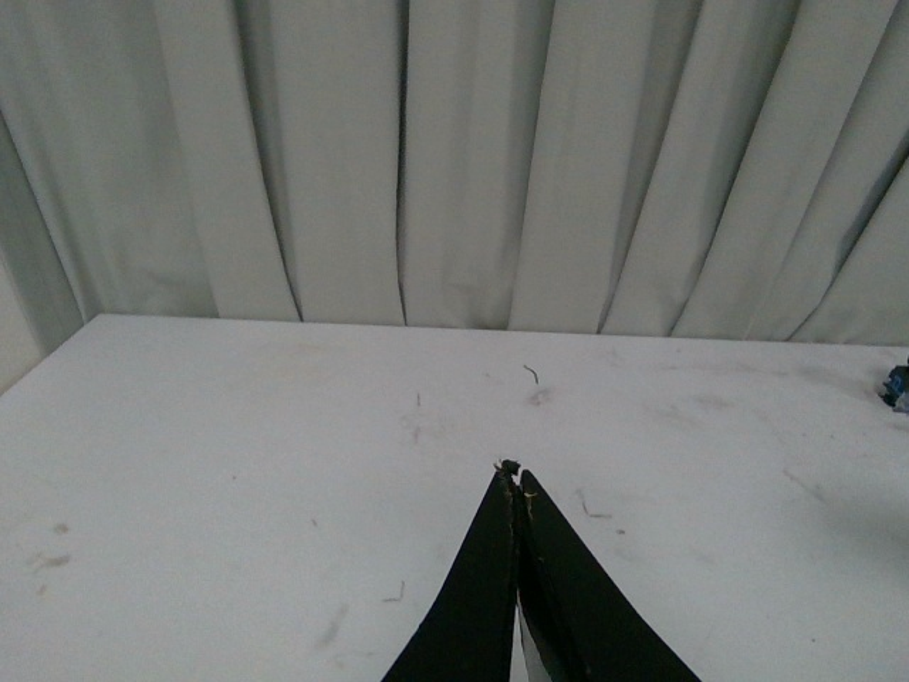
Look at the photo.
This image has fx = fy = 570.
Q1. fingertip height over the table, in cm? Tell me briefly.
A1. The drop is 26.7 centimetres.

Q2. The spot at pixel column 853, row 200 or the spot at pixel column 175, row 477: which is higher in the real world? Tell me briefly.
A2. It's the spot at pixel column 853, row 200.

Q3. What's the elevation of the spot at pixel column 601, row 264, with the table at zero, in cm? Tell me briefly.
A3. It's 10.2 centimetres up.

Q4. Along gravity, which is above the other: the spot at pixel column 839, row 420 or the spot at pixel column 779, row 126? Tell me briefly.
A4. It's the spot at pixel column 779, row 126.

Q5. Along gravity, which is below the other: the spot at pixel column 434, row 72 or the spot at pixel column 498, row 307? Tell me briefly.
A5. The spot at pixel column 498, row 307 is lower.

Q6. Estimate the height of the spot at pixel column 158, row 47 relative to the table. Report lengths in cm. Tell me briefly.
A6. Its height is 29.0 centimetres.

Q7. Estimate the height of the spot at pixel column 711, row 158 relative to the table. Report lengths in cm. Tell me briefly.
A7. It's 21.6 centimetres up.

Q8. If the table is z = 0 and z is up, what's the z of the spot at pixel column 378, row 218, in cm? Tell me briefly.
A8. Its height is 14.3 centimetres.

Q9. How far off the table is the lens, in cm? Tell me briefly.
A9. It's 33.9 centimetres up.

